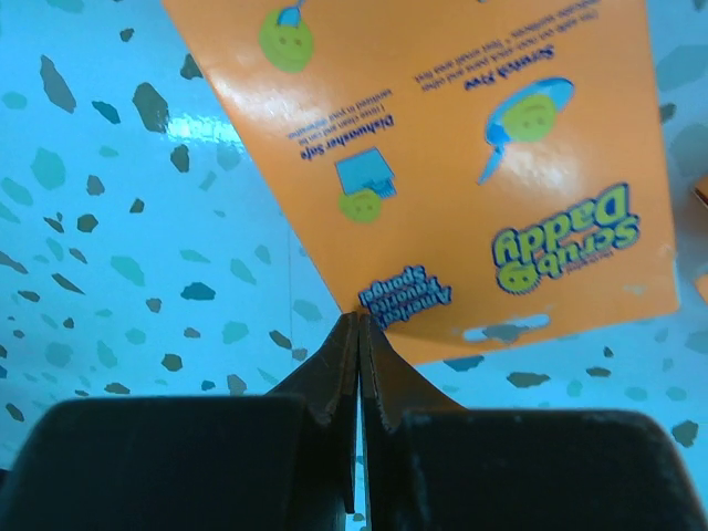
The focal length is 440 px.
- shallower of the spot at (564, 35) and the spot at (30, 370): spot at (564, 35)
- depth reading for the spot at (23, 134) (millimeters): 185
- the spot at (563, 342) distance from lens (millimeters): 193
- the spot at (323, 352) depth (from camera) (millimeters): 107
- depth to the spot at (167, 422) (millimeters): 32
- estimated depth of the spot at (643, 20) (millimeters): 92
